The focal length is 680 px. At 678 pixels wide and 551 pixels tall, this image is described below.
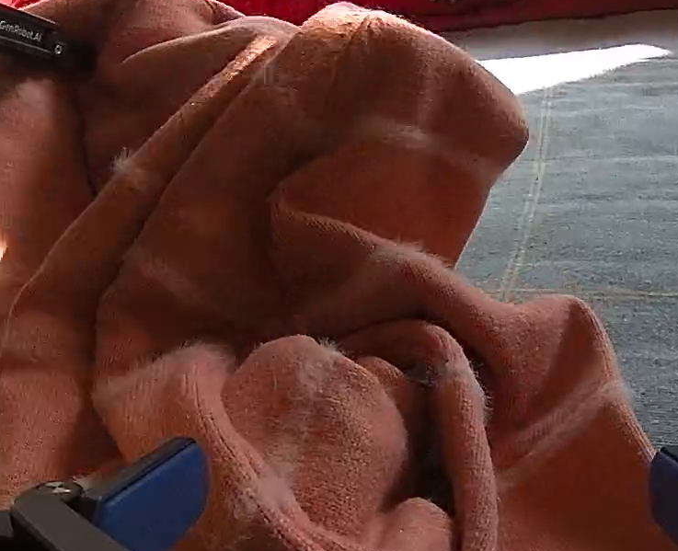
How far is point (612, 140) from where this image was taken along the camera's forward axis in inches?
17.79

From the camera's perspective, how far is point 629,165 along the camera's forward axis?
41.3cm

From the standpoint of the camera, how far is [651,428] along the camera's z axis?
9.56 inches

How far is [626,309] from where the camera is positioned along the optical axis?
0.994ft

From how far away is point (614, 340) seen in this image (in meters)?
0.289

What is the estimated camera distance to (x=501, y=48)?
0.675 metres

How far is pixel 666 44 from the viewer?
590 mm

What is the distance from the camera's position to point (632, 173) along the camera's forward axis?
0.402 metres

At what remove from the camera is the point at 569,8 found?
0.725 meters
